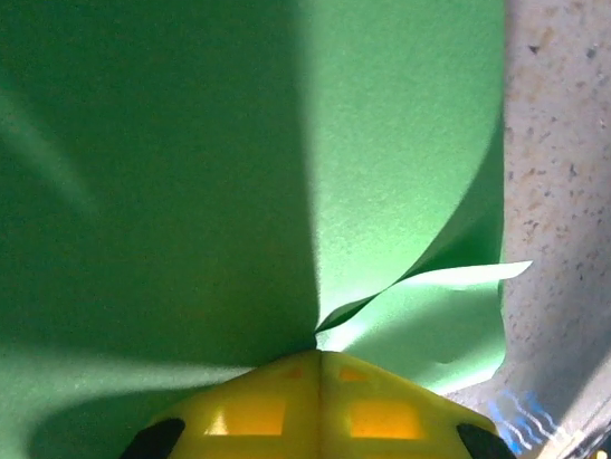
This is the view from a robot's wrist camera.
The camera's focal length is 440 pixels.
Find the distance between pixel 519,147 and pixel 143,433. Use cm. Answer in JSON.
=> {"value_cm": 8.7}
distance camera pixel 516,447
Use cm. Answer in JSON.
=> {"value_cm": 28.4}
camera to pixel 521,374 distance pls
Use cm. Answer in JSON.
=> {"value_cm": 19.1}
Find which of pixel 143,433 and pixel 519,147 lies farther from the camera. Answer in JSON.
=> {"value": "pixel 519,147"}
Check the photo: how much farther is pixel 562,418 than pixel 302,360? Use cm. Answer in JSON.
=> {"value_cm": 23.7}
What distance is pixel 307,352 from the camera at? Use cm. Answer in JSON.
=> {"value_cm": 8.8}
